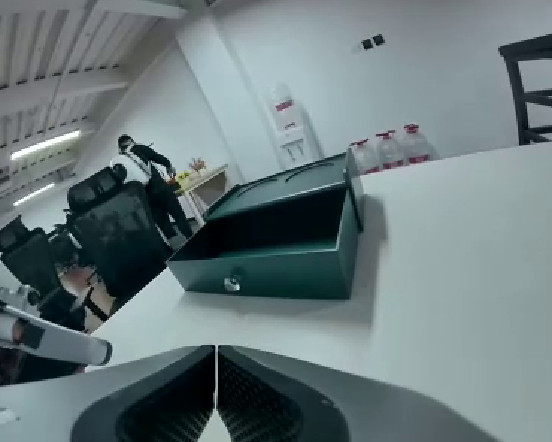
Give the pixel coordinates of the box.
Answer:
(278, 245)

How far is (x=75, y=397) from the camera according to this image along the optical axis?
0.036m

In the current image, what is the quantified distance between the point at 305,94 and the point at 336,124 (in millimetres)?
482

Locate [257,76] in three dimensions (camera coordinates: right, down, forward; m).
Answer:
(-0.150, -1.752, 2.543)

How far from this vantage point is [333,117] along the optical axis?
98.26 inches

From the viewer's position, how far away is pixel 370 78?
2185 millimetres

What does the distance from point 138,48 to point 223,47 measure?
178.7 centimetres

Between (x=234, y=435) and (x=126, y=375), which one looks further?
(x=234, y=435)

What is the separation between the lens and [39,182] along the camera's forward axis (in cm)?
362.1

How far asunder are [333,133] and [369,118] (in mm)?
420

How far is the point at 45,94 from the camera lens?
2.021 metres

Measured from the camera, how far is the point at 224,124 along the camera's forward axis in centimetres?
291.2

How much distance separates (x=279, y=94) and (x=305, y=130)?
50.8cm

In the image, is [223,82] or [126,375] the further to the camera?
[223,82]

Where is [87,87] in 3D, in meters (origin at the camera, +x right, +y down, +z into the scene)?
(-2.898, -2.321, 2.574)

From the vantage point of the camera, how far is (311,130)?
2.641 m

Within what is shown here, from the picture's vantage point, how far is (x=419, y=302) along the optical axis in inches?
7.25

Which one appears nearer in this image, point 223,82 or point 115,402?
point 115,402
